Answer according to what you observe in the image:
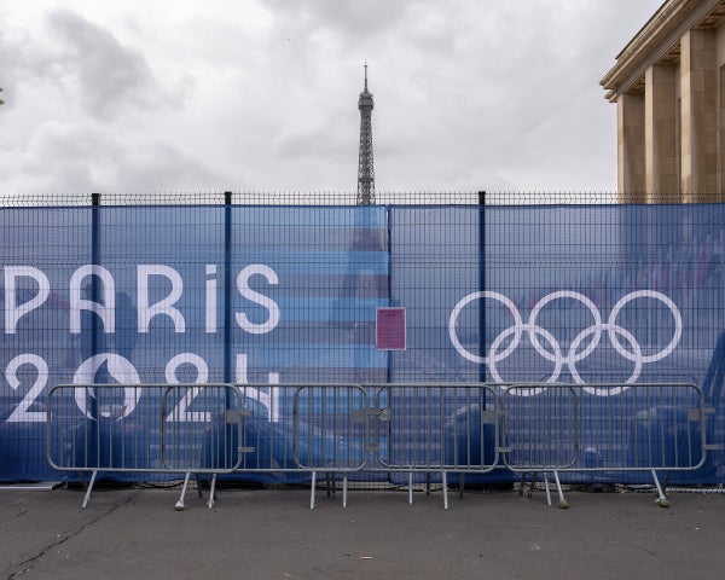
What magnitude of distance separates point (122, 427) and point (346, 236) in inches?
119

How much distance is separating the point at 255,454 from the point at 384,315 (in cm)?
194

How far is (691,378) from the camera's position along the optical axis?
7.46 metres

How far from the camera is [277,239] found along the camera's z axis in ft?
24.9

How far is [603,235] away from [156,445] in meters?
5.11

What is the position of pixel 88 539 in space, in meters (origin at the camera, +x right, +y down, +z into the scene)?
(-2.22, 2.02, 5.85)

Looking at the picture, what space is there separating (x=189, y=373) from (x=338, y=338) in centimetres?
159

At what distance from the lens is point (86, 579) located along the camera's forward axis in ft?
16.3

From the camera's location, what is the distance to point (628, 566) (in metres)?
5.21

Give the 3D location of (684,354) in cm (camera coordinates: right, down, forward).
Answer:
(333, 67, 746)

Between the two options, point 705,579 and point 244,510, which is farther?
point 244,510

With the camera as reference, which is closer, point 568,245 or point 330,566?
point 330,566

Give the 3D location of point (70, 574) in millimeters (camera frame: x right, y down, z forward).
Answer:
(-2046, 1996, 5066)

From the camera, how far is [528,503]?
6977 mm

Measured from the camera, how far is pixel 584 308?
24.6 feet

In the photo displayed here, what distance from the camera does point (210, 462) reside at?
24.0ft

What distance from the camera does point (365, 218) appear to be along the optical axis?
7.56 m

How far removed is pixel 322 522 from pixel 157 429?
214 centimetres

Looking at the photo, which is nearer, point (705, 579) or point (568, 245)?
point (705, 579)

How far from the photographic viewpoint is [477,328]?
748cm

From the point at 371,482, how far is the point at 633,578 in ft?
10.4
